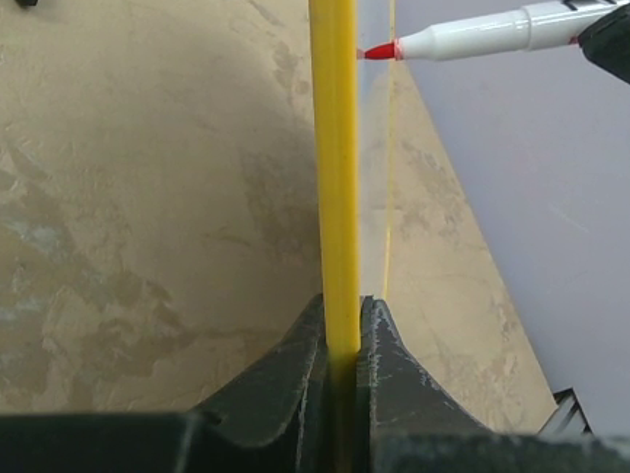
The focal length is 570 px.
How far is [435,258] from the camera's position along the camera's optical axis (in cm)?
55.7

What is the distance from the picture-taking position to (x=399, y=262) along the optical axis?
49.8cm

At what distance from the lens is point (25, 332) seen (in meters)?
0.238

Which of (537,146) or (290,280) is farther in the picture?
(537,146)

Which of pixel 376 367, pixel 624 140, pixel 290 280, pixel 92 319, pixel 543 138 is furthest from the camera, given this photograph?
pixel 543 138

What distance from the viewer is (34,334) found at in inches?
9.45

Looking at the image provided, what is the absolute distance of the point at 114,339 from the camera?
26.4 cm

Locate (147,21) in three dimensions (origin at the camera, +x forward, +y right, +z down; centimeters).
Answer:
(37.5, -10.7, -13.9)

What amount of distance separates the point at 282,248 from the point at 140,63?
14.3 cm

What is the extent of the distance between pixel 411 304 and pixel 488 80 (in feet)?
1.221

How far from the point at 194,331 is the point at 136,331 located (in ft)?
0.108

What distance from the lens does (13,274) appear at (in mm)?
244

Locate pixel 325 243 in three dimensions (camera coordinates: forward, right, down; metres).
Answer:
(0.098, 0.002, 0.001)

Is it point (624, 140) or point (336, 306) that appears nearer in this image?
point (336, 306)

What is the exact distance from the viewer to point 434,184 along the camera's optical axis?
0.636m

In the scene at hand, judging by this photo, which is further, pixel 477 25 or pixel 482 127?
pixel 482 127

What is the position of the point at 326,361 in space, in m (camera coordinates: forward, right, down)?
(0.108, 0.002, 0.024)

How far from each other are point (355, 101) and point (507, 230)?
0.661 metres

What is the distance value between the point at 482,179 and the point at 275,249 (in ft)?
1.403

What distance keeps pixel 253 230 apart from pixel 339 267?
0.883ft

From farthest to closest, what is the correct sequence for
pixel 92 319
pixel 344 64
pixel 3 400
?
1. pixel 92 319
2. pixel 3 400
3. pixel 344 64

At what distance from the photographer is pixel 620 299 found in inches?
24.62

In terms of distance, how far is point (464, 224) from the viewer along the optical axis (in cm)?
65.3
